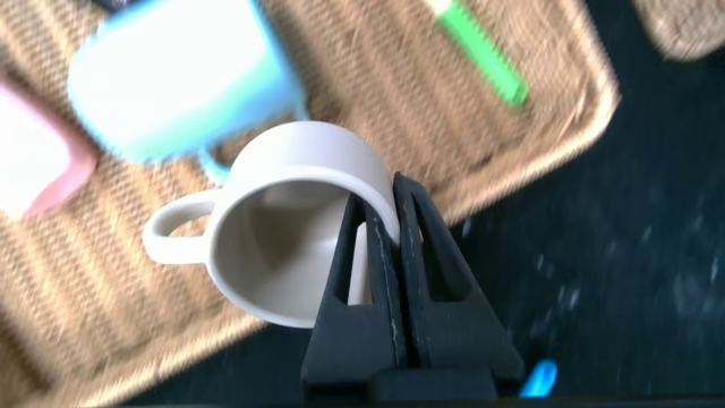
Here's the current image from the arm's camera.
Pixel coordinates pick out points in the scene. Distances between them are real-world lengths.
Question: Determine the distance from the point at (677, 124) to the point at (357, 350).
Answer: 29.7 cm.

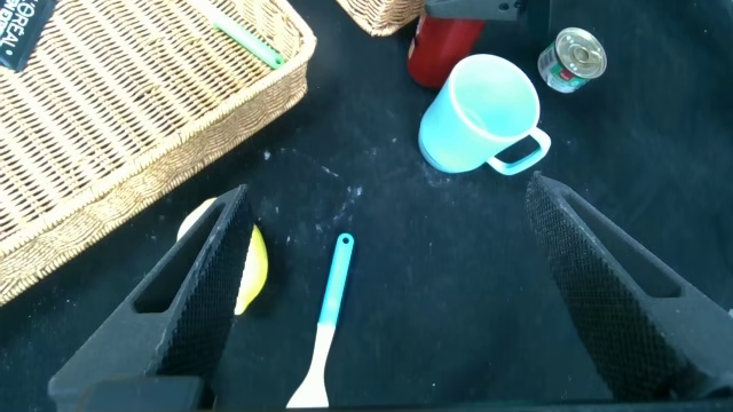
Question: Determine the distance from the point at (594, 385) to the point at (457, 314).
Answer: 15.2 cm.

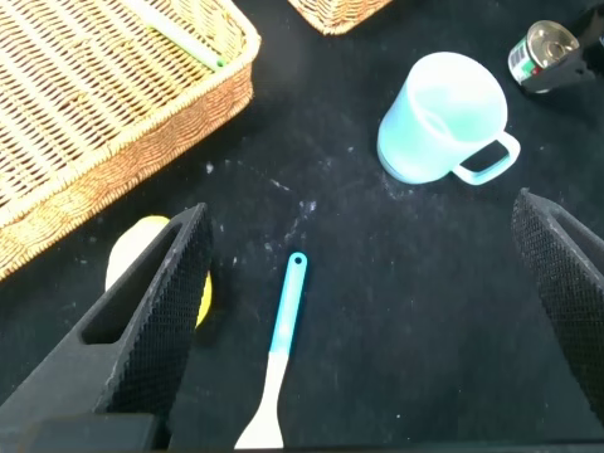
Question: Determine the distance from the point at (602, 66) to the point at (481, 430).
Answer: 32.9 cm.

